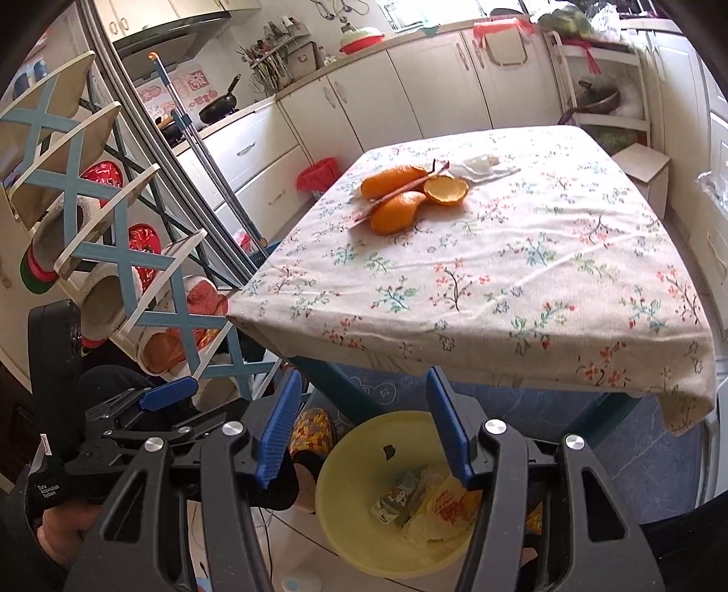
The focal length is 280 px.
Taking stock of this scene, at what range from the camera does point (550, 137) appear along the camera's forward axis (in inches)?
13.43

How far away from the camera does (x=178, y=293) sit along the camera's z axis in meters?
0.41

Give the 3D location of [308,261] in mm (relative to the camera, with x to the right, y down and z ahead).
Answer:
(-67, -53, 333)

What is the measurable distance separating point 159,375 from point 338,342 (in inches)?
20.07

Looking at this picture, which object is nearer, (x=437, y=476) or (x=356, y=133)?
(x=437, y=476)

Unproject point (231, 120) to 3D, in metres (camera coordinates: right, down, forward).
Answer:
(-0.672, -0.939, 1.081)

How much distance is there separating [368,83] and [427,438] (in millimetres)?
1479

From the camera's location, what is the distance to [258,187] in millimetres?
1299

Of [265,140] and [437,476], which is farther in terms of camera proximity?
[265,140]

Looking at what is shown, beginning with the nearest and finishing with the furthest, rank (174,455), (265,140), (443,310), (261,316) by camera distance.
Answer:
(174,455), (443,310), (261,316), (265,140)

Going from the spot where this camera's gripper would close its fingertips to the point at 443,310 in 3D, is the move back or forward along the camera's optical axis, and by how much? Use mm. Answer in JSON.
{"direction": "forward", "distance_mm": 70}

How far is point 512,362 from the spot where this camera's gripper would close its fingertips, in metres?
0.10

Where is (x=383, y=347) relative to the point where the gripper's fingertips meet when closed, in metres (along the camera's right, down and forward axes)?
(0.014, -0.005, 0.081)

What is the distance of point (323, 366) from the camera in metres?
0.43

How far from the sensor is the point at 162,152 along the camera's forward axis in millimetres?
479

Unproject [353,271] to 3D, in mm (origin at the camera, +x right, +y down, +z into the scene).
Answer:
(-10, -35, 281)

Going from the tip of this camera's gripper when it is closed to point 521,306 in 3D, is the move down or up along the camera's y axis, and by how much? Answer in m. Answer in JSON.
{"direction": "up", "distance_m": 0.036}

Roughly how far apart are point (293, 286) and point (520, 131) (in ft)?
1.62

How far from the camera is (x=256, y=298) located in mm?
319

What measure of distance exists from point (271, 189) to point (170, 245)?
0.97 metres

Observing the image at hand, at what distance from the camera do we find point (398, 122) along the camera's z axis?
120.3cm

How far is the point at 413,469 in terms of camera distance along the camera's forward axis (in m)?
0.45

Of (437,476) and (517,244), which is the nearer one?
(517,244)

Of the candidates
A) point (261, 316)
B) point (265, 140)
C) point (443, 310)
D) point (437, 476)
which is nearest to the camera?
point (443, 310)

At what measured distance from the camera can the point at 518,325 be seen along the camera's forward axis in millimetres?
163

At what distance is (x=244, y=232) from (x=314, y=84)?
932 millimetres

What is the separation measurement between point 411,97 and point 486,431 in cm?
145.2
